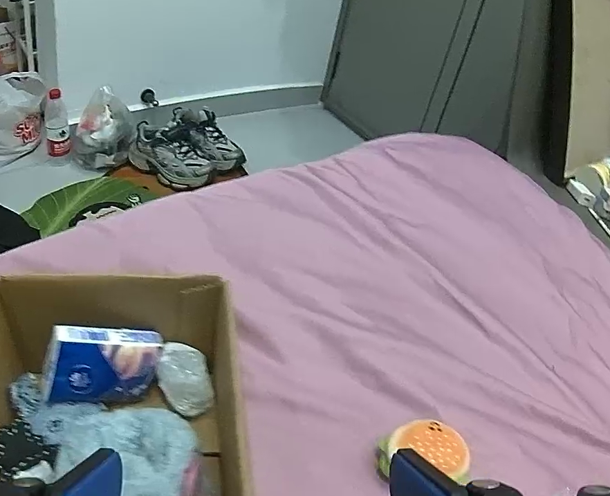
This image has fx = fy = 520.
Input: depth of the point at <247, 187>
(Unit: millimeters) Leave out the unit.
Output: 534
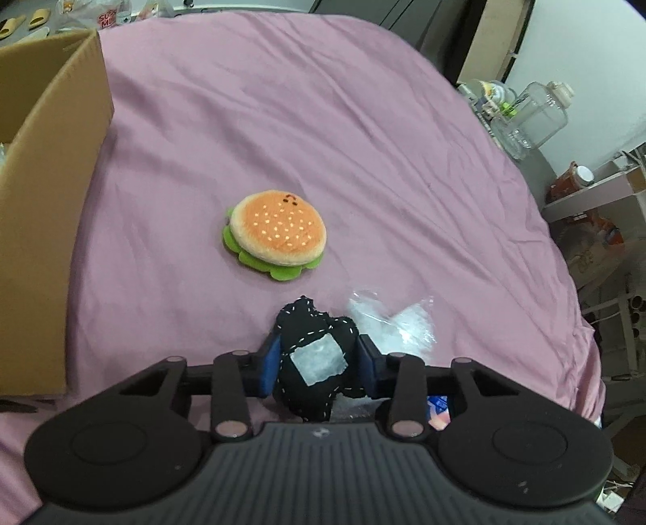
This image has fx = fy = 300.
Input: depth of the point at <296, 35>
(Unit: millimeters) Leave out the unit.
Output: 298
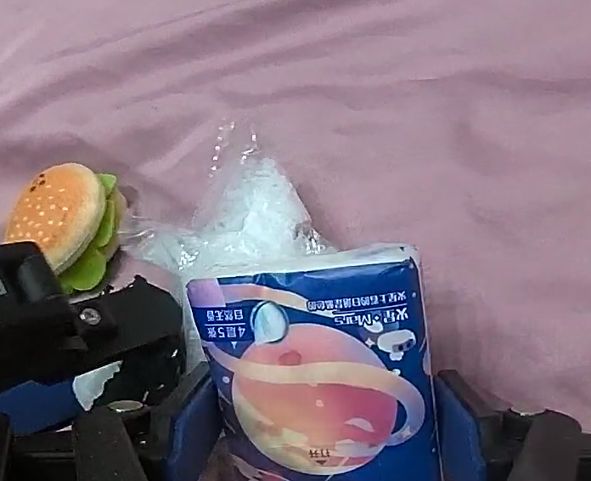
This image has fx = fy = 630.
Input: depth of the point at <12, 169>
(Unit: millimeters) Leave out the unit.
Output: 298
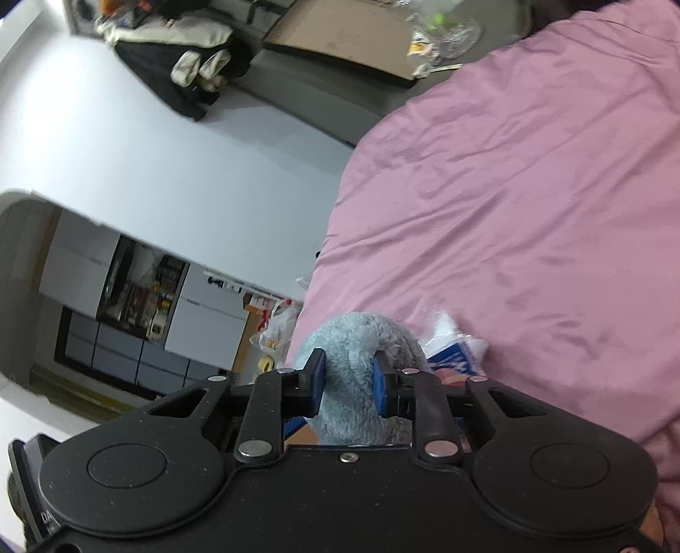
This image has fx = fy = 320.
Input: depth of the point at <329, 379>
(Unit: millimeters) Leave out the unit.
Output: 135
